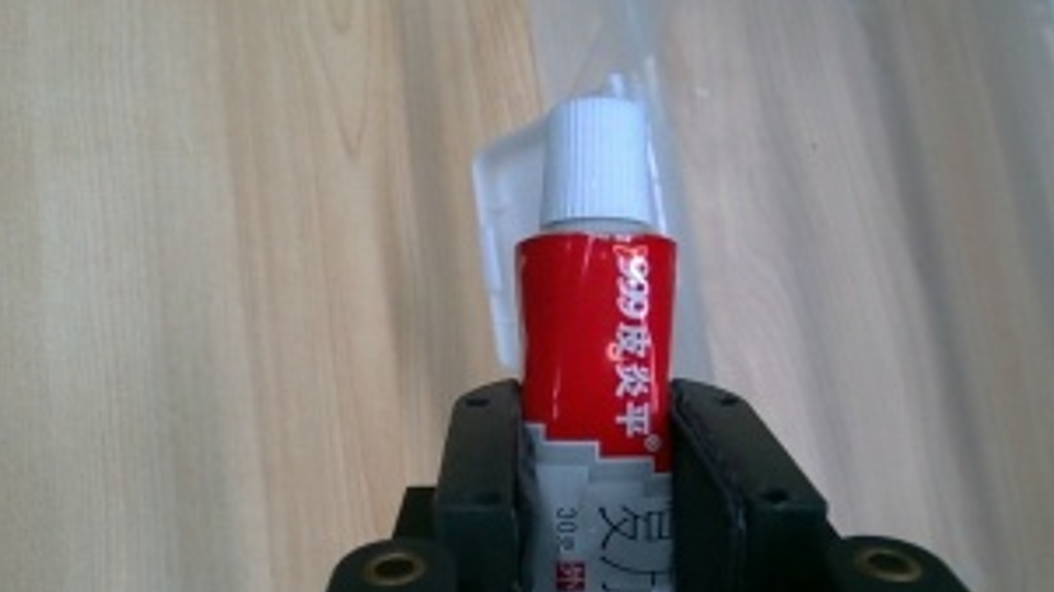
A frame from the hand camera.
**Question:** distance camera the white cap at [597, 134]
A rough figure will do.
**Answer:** Approximately 4 in.

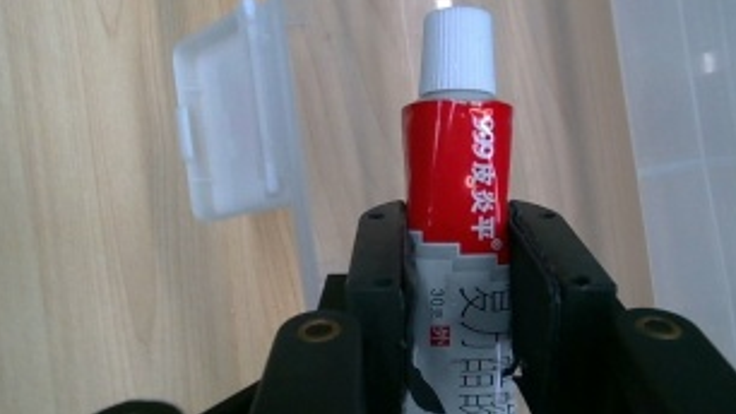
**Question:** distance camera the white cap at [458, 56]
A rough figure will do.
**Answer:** Approximately 4 in.

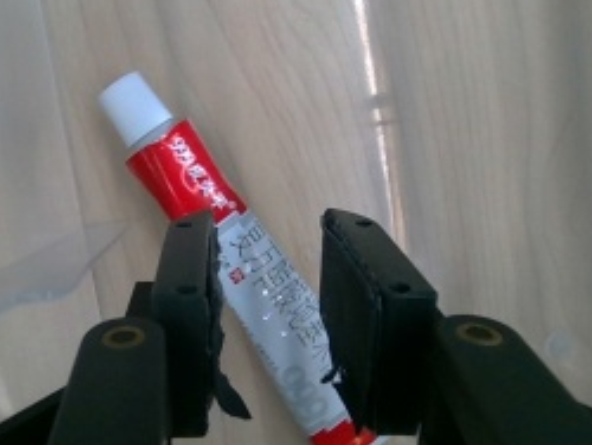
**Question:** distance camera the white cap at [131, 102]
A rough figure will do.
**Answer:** Approximately 5 in.

